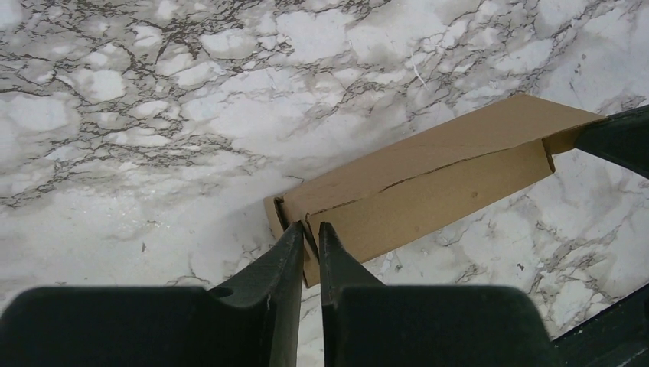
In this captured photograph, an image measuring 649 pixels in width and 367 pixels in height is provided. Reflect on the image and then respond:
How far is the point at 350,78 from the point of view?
27.6cm

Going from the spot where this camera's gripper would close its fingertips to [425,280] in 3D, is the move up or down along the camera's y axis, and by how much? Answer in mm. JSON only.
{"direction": "down", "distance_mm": 67}

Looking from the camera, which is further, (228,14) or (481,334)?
(228,14)

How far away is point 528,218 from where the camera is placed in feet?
1.091

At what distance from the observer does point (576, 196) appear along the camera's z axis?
1.146 ft

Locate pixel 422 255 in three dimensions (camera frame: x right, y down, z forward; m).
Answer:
(0.086, 0.062, 0.300)

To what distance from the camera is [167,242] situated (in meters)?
0.242

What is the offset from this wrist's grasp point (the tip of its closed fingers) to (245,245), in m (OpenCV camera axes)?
(-0.057, 0.026, 0.108)

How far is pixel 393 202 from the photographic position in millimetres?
183

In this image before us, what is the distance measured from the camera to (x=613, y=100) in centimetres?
35.9

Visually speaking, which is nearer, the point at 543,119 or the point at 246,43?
the point at 543,119

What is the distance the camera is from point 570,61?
341mm

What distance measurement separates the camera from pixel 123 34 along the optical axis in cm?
23.0

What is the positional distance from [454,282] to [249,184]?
0.686ft

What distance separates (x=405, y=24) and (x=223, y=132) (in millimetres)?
183

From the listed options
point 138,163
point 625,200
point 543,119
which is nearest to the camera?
point 543,119

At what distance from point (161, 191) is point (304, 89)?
0.134 meters

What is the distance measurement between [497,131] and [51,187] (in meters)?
0.287

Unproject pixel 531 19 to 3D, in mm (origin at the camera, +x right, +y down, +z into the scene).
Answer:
(202, -167, 326)

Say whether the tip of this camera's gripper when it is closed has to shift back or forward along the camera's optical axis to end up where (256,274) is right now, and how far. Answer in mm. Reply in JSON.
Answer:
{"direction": "back", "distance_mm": 62}

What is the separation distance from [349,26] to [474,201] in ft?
0.578

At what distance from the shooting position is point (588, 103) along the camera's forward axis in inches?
13.76

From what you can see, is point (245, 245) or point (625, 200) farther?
point (625, 200)

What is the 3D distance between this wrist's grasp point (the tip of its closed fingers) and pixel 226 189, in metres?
0.126

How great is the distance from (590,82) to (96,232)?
479 millimetres

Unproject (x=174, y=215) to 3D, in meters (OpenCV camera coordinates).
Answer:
(-0.112, 0.021, 0.243)

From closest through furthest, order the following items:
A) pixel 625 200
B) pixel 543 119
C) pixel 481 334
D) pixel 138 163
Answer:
pixel 481 334
pixel 543 119
pixel 138 163
pixel 625 200
